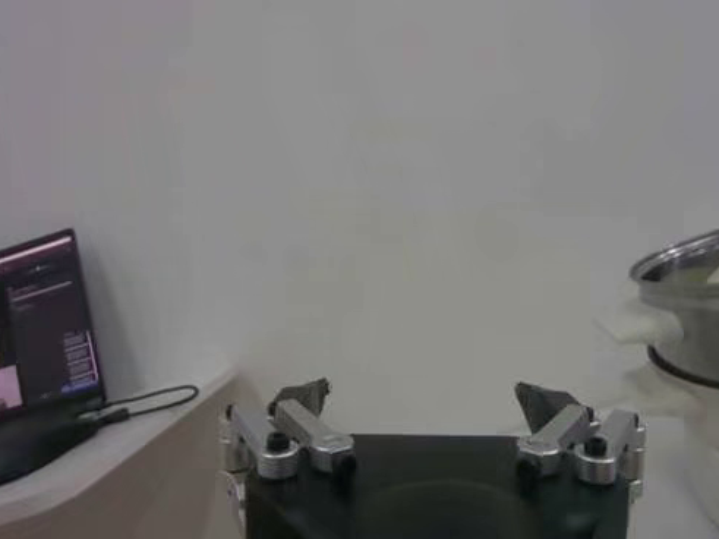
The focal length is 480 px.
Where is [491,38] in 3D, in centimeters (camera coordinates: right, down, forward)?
(18.0, -31.4, 64.0)

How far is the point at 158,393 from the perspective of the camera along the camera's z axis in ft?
2.04

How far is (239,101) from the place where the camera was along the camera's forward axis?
0.70 m

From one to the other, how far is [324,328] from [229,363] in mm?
152

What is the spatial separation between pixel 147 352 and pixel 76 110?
36.9 cm

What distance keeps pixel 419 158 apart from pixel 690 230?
0.38 meters

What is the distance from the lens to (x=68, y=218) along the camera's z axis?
75.3cm

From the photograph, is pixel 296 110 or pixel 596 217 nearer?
pixel 596 217

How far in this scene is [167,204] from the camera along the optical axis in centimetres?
72.8

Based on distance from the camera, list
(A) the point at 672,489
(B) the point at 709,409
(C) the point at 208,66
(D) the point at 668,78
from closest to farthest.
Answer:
(B) the point at 709,409 → (A) the point at 672,489 → (D) the point at 668,78 → (C) the point at 208,66

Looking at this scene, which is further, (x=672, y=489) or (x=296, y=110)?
(x=296, y=110)

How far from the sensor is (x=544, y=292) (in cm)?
64.7

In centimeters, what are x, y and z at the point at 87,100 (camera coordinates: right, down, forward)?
(-39.6, -24.7, 74.0)

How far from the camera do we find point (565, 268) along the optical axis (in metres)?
0.64

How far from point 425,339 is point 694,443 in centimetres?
36.7

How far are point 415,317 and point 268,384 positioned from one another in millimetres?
237

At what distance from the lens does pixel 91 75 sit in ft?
2.42

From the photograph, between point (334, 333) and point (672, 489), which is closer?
point (672, 489)

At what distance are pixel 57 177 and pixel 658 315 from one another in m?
0.80

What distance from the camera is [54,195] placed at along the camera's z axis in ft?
2.47

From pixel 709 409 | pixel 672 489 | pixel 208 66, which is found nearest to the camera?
pixel 709 409

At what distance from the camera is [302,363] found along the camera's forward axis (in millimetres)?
709

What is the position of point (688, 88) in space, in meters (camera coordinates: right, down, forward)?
(0.437, -0.240, 0.596)
